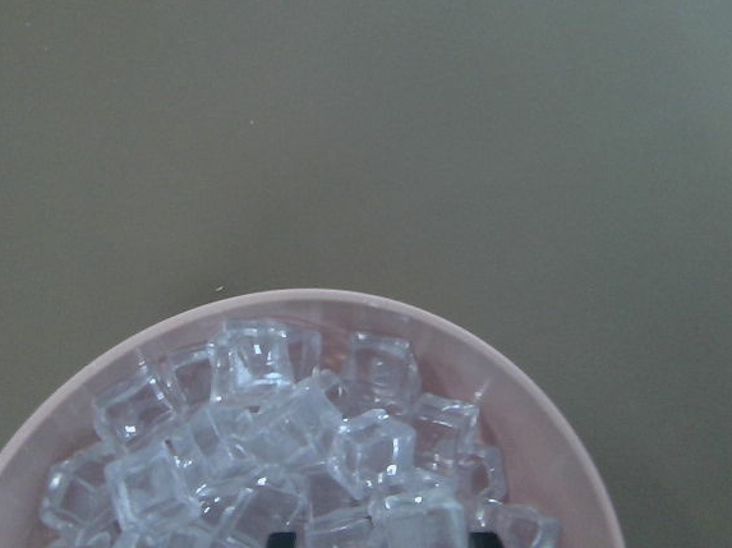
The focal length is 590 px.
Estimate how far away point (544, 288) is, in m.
0.294
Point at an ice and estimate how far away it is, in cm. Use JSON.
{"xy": [373, 445], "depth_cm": 19.5}
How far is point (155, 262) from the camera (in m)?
0.268
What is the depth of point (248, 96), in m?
0.286
